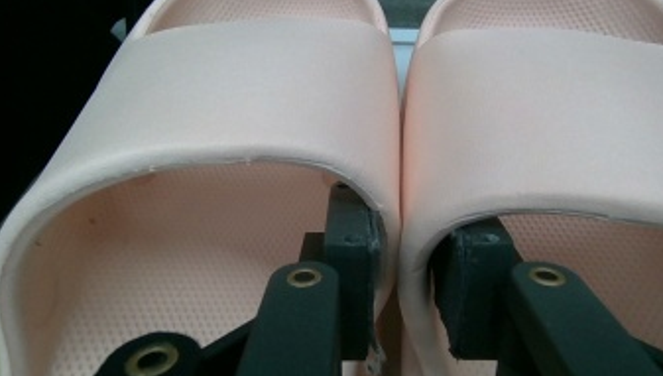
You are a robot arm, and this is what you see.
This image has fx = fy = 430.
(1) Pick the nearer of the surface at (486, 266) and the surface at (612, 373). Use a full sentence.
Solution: From the camera's viewpoint, the closer of the surface at (486, 266) and the surface at (612, 373) is the surface at (612, 373).
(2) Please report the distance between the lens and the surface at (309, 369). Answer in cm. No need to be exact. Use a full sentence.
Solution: Looking through the camera, the surface at (309, 369) is about 5 centimetres away.
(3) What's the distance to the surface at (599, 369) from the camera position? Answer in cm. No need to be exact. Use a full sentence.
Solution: The picture puts the surface at (599, 369) at a depth of 5 centimetres.
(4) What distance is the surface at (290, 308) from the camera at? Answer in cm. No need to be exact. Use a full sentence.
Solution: As far as I can tell, the surface at (290, 308) is 7 centimetres from the camera.
